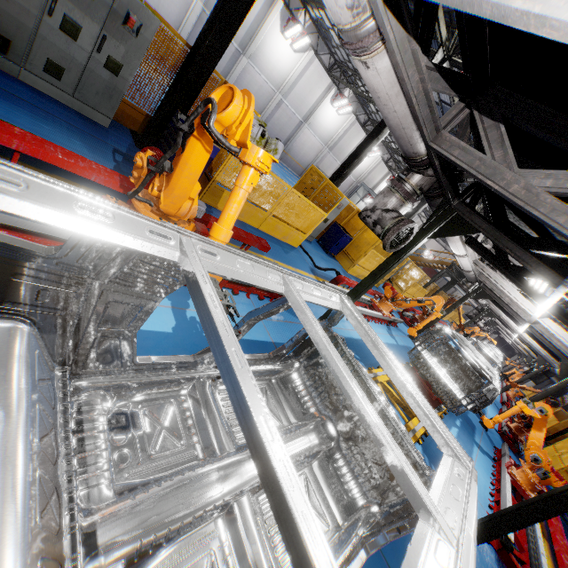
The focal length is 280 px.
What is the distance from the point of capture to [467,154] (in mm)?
3139

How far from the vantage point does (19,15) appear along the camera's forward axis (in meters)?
4.29

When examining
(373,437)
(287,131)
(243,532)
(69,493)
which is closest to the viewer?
(373,437)

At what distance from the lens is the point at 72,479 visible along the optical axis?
1338 mm

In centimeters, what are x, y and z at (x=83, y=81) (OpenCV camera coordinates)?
(-362, -367, 514)

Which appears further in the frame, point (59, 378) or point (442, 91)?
point (442, 91)

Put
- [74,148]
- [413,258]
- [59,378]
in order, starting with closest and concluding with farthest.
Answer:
[59,378] → [74,148] → [413,258]

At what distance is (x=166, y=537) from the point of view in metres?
1.60

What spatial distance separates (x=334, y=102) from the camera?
26.2 meters

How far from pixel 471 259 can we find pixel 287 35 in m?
22.2

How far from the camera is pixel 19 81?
4.73 metres

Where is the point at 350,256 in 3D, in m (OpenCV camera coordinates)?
(3.00, -1.27, 12.88)

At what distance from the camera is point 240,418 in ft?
2.41

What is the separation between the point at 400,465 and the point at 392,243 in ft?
13.2

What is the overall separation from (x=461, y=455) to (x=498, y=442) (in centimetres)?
1216

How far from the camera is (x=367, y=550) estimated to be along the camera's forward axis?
2.23m

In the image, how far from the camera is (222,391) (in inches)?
106

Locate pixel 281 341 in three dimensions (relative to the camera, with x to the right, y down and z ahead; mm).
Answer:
(-37, 962, 4773)

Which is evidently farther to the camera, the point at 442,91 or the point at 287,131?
the point at 287,131

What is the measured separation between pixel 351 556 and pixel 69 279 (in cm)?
270

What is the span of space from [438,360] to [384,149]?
31.8m

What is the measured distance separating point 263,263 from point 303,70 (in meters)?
27.9

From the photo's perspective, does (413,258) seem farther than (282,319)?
Yes
